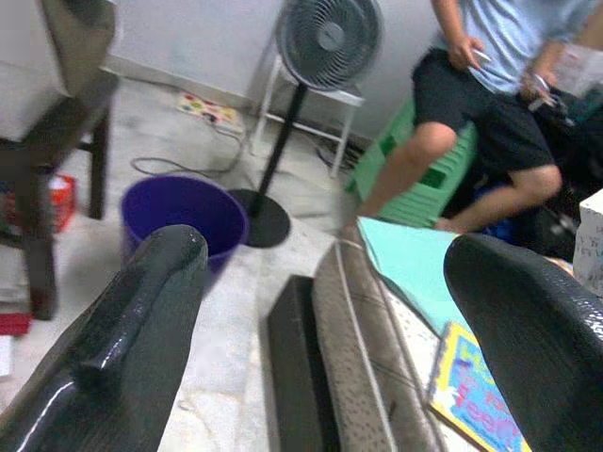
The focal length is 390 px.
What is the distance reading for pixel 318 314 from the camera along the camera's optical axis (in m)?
0.85

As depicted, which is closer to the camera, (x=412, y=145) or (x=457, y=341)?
(x=457, y=341)

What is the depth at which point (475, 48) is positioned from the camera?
1209 mm

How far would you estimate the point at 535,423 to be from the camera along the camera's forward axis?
70mm

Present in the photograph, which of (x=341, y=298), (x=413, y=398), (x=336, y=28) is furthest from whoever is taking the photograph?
(x=336, y=28)

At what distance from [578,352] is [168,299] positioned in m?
0.07

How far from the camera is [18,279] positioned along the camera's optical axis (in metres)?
0.81

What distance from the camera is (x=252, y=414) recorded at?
869 mm

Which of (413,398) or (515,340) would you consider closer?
(515,340)

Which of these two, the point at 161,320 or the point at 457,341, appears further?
the point at 457,341

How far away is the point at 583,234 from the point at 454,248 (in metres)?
0.21

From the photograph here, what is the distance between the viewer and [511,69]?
128.7cm

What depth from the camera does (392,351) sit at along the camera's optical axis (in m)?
0.63

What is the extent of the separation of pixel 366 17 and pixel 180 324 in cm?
98.9

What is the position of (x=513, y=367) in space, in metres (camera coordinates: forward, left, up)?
(0.076, -0.043, -0.028)

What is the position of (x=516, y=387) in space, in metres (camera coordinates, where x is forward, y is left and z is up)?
(0.075, -0.043, -0.032)

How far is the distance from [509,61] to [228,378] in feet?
4.32

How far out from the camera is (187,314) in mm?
86

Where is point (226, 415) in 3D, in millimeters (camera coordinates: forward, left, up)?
(844, 166, -420)

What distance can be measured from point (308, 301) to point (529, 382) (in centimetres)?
87.2

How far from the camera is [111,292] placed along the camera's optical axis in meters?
0.07

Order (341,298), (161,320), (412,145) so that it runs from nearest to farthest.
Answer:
1. (161,320)
2. (341,298)
3. (412,145)
